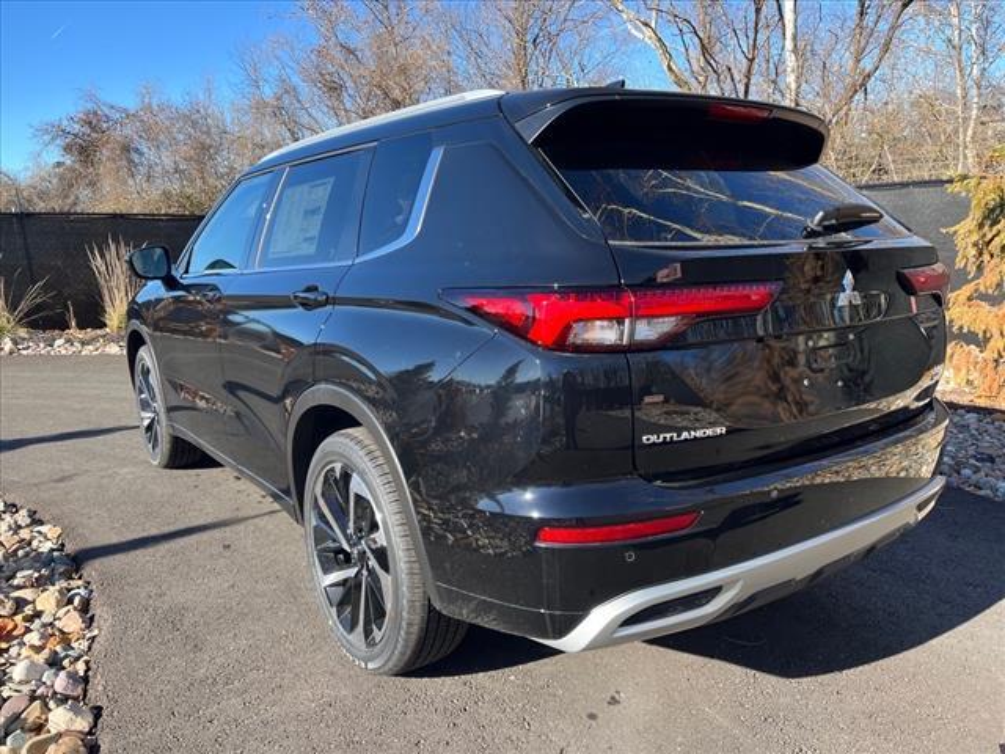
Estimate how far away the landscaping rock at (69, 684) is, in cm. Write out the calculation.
Edges: (53, 684), (85, 684)
Actual size ≈ 11.4 cm
Size in the image = 85 - 53 = 32 px
Focal length ≈ 770 px
Distance from the camera = focal length · actual size / size in the image = 770 · 11.4 / 32 = 274.3 cm
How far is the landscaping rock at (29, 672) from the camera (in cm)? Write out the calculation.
Edges: (11, 672), (48, 668)
Actual size ≈ 13.6 cm
Size in the image = √((48 - 11)² + (672 - 668)²) = 37 px
Distance from the camera = focal length · actual size / size in the image = 770 · 13.6 / 37 = 283.0 cm
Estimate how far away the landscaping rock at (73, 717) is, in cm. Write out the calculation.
Edges: (47, 716), (93, 718)
Actual size ≈ 15.1 cm
Size in the image = √((93 - 47)² + (718 - 716)²) = 46 px
Distance from the camera = focal length · actual size / size in the image = 770 · 15.1 / 46 = 252.8 cm
